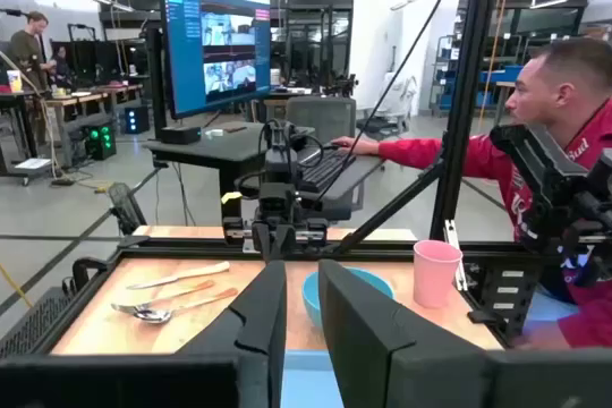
how wide is the pink cup, more than 11 centimetres? (yes/no) No
For this image, determine the depth of the pink cup. No need to be exact. 66 centimetres
What's your best estimate of how long the pink cup is? No need to be exact. 12 centimetres
